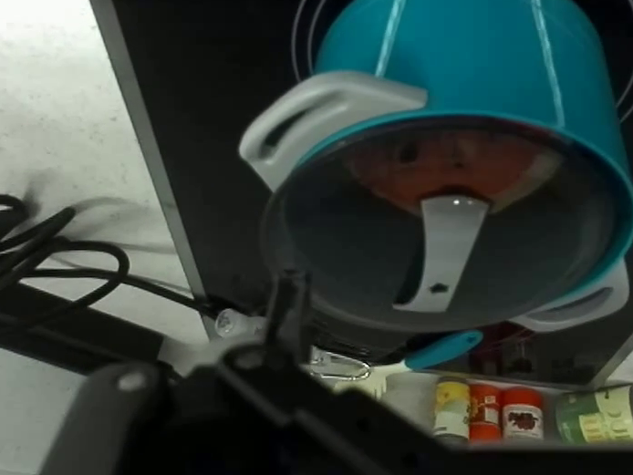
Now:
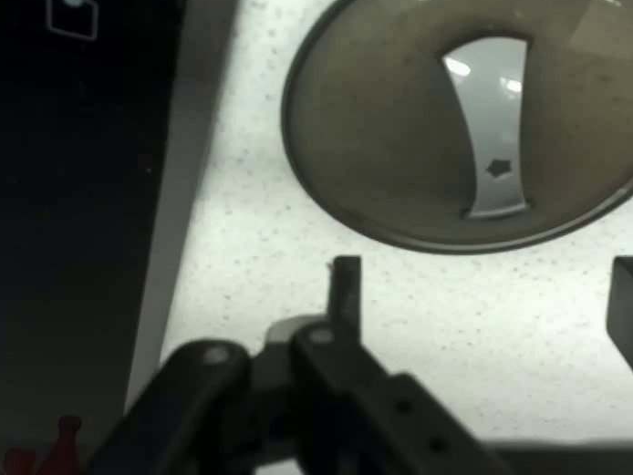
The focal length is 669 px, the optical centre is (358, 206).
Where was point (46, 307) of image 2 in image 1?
out of view
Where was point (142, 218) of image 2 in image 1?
out of view
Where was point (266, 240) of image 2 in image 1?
out of view
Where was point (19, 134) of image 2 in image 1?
out of view
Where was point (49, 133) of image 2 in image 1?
out of view
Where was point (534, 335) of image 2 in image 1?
out of view
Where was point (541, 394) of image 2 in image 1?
out of view
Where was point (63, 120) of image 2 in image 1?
out of view
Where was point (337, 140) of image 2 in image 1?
out of view
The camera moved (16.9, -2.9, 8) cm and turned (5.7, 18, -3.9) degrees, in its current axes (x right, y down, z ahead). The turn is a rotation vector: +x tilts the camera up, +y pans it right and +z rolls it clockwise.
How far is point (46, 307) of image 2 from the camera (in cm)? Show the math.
In image 1: out of view, so can't triangulate
Estimated depth ≈ 24.0 cm
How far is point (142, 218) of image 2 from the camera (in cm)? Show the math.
In image 1: out of view, so can't triangulate
Estimated depth ≈ 20.5 cm
